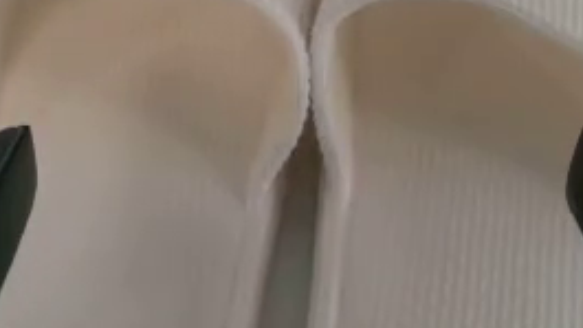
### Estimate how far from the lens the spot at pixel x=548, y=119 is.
22.5 cm

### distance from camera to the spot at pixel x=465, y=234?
21.6 cm

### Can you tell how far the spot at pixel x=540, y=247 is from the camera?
21.1 cm

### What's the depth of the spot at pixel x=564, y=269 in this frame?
20.7 cm

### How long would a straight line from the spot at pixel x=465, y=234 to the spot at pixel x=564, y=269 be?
2.9 cm

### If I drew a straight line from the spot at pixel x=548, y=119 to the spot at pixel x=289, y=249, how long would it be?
9.0 cm

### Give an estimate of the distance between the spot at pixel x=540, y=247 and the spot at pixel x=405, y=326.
4.6 cm

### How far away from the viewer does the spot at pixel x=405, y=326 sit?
20.4 cm

